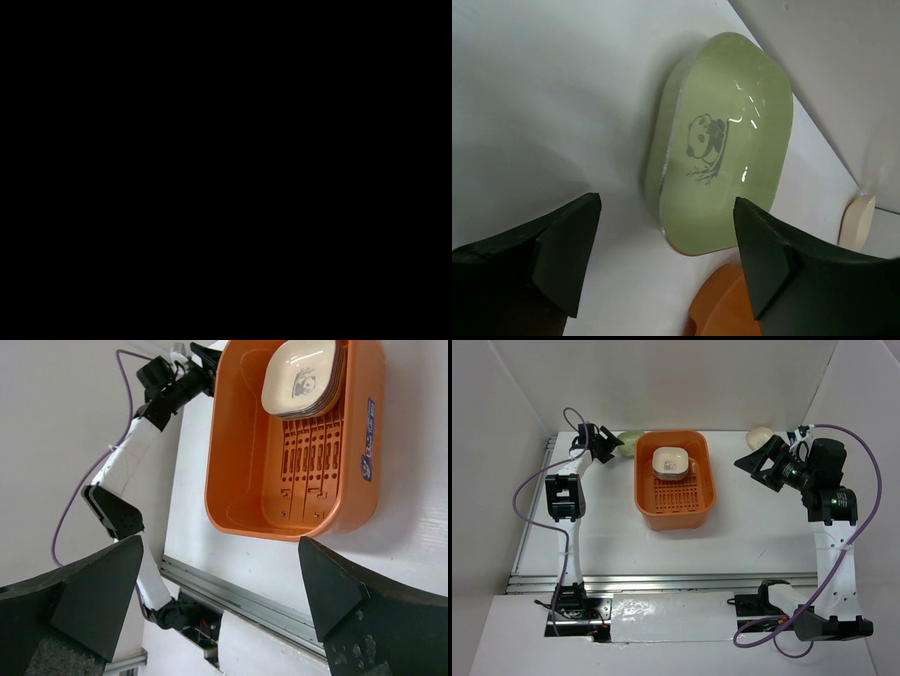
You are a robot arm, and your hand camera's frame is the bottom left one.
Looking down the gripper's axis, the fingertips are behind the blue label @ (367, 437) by 0.242 metres.
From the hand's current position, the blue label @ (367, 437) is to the right.
